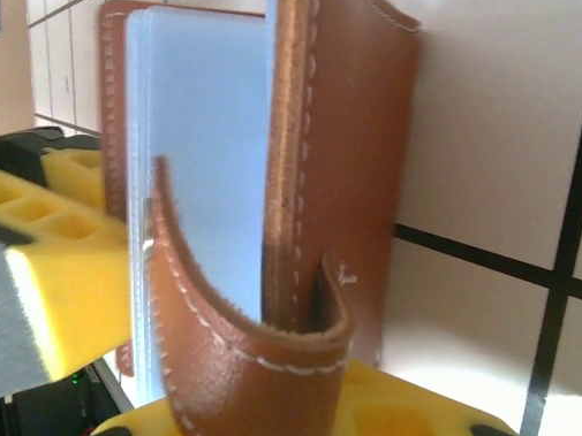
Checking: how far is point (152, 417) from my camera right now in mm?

Around 67 mm

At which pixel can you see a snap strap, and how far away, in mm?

(232, 334), 49 mm

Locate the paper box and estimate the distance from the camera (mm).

I can't spot any paper box.

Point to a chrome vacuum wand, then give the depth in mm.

No chrome vacuum wand in view, so I can't say.

